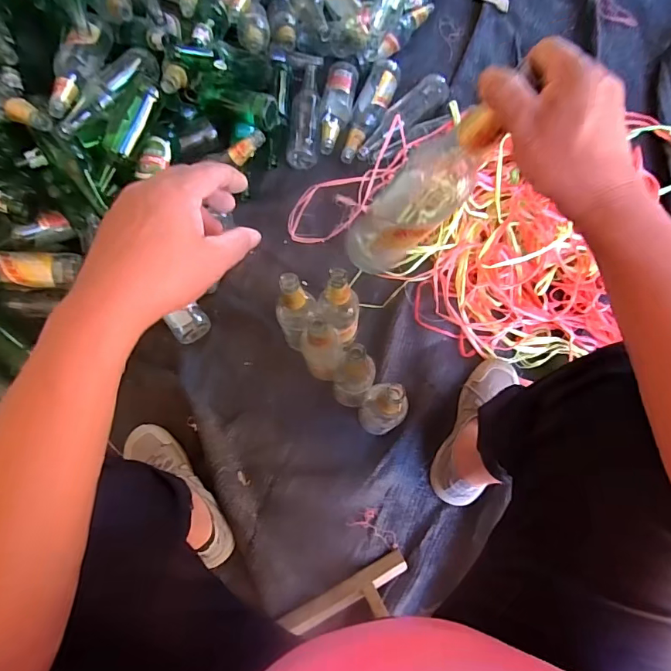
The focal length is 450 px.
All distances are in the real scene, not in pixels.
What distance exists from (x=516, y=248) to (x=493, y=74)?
1.910ft

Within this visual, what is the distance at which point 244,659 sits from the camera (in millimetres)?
385

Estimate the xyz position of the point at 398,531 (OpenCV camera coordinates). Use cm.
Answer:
(11.0, 34.3, 78.6)

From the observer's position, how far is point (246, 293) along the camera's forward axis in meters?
0.90

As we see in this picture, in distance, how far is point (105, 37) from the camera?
0.89 meters

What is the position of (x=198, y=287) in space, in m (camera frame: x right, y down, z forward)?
(-0.098, -0.035, 0.321)

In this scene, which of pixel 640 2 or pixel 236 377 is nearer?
pixel 236 377

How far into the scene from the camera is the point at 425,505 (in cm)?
79.4

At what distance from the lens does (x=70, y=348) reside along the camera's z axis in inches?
10.72

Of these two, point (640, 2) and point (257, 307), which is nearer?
point (257, 307)

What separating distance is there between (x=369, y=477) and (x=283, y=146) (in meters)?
0.70

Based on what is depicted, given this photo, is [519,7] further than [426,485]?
Yes

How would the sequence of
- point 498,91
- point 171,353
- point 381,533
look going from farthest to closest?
point 171,353, point 381,533, point 498,91

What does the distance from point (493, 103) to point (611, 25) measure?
1.17 m

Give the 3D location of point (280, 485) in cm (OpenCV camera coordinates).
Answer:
(-9.7, 26.4, 78.7)

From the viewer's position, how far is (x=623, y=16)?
3.766ft

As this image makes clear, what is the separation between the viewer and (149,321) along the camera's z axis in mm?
300

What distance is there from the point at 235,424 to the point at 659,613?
662 mm

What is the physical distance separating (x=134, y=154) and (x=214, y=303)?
307 millimetres

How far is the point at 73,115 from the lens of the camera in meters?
0.81

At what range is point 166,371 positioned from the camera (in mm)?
878

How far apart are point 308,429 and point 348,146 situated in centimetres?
59.4

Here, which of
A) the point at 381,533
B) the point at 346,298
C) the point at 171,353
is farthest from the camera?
the point at 171,353
